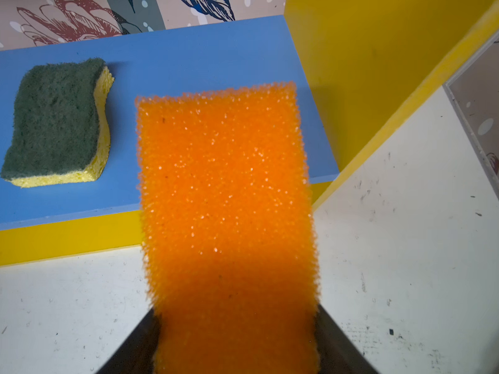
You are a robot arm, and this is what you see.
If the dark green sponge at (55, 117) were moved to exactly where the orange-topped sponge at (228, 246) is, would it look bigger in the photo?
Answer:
yes
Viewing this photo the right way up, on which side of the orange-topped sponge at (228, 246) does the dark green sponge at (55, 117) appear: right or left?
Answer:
left
